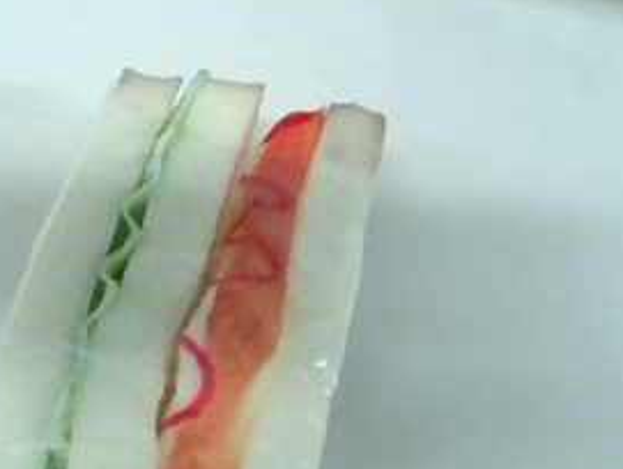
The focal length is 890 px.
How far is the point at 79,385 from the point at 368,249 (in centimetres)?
12.4

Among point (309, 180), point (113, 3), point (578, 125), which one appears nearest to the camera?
point (309, 180)

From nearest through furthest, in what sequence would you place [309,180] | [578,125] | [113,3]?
1. [309,180]
2. [113,3]
3. [578,125]

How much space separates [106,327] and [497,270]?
14.0 centimetres

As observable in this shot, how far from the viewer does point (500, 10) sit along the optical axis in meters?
0.224

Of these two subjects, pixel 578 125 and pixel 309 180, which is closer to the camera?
pixel 309 180

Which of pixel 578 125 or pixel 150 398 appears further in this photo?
pixel 578 125

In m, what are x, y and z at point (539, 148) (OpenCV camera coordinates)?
(0.054, -0.020, 0.233)

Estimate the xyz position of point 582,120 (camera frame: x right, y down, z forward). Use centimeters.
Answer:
(6.4, -2.6, 23.4)

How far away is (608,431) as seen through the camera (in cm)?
25.3

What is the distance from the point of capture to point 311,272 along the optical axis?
0.128 meters

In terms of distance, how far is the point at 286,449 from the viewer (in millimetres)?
114

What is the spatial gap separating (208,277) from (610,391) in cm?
16.1

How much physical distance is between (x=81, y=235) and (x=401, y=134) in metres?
0.114

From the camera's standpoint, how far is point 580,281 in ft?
0.795

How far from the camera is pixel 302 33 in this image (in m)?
0.215

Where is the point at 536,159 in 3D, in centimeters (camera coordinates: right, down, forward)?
(5.4, -1.7, 23.3)

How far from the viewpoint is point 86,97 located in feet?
0.676

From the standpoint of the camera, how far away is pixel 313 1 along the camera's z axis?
8.41 inches

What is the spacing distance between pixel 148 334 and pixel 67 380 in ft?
0.041

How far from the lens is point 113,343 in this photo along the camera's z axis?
4.59 inches

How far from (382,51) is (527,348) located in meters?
0.086
